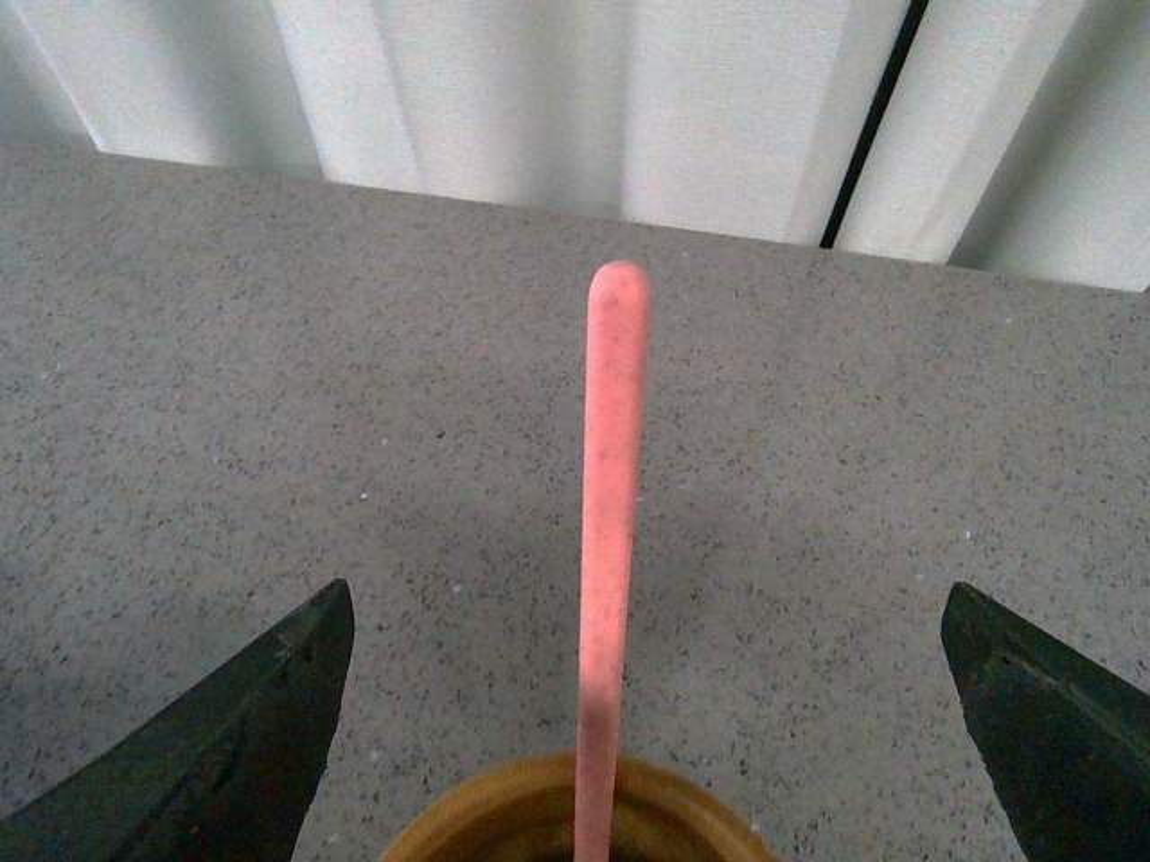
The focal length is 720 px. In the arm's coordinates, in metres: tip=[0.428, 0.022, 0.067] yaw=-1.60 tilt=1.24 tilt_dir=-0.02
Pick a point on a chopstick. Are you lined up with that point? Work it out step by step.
Chopstick: at (610, 539)
Spot straight below the gripper: (632, 600)
Offset right in the image ≈ -0.003 m
Offset up in the image ≈ 0.001 m
Image right, in the arm's axes = (cos(yaw), sin(yaw)) = (cos(-1.60), sin(-1.60)) = (-0.029, -1.000)
Image up, in the arm's axes = (-sin(yaw), cos(yaw)) = (1.000, -0.029)
Move = offset right × image right + offset up × image up = -0.003 × (-0.029, -1.000) + 0.001 × (1.000, -0.029) = (0.001, 0.003) m
Goal = tip + move = (0.428, 0.022) + (0.001, 0.003) = (0.429, 0.025) m
Distance to move = √(0.001² + 0.003²) = 0.003 m
Lined up (within 0.02 m)? 0.003 < 0.02, so yes
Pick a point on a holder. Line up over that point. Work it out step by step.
Holder: at (473, 818)
Spot straight below the gripper: (632, 600)
Offset right in the image ≈ -0.023 m
Offset up in the image ≈ -0.021 m
Image right, in the arm's axes = (cos(yaw), sin(yaw)) = (cos(-1.60), sin(-1.60)) = (-0.029, -1.000)
Image up, in the arm's axes = (-sin(yaw), cos(yaw)) = (1.000, -0.029)
Move = offset right × image right + offset up × image up = -0.023 × (-0.029, -1.000) + (-0.021) × (1.000, -0.029) = (-0.020, 0.024) m
Goal = tip + move = (0.428, 0.022) + (-0.020, 0.024) = (0.408, 0.046) m
Distance to move = √((-0.020)² + 0.024²) = 0.031 m
Lined up to begin with (within 0.02 m)? 0.031 ≥ 0.02, so no
